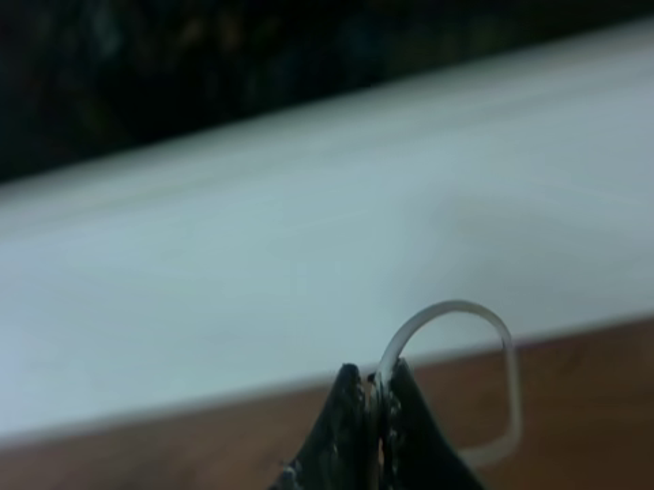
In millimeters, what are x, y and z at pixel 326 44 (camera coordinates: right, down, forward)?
(0, -178, 392)

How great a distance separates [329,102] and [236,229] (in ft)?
0.556

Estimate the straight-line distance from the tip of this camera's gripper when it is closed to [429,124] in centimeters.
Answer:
35.9

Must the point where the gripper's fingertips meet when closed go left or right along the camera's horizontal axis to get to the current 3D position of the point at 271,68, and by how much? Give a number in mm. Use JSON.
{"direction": "left", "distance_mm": 58}

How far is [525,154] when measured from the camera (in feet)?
1.392

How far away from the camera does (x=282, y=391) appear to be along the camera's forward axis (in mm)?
651

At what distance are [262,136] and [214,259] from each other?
0.538 feet

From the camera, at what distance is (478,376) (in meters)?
0.578

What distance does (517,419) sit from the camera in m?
0.523

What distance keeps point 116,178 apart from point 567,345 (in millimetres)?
582

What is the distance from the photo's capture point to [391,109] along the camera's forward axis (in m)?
0.404

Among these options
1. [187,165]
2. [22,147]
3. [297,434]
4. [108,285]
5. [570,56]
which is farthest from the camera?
[297,434]

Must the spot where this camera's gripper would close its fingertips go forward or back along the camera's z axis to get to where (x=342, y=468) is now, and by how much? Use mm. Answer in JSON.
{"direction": "back", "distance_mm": 38}

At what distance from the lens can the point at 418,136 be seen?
416 millimetres

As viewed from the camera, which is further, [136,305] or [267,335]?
[267,335]

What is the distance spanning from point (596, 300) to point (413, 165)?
0.339m

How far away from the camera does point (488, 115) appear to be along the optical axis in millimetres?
400

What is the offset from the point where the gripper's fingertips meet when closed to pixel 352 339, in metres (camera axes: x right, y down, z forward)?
(0.028, 0.097, 0.520)

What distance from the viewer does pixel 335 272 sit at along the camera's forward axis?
531 millimetres

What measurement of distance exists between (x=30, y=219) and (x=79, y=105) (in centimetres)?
13.2

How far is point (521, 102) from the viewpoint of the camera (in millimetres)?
391

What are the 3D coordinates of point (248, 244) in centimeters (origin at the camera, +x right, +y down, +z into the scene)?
(-8.6, -0.1, 50.2)

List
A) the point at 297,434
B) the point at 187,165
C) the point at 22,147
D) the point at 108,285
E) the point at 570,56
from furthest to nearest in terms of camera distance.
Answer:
the point at 297,434
the point at 108,285
the point at 22,147
the point at 187,165
the point at 570,56

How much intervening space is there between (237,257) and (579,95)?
389 millimetres

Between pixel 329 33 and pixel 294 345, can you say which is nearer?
pixel 329 33

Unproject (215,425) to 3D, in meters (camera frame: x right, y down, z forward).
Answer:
(-0.156, 0.256, 0.642)

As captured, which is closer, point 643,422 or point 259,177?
point 259,177
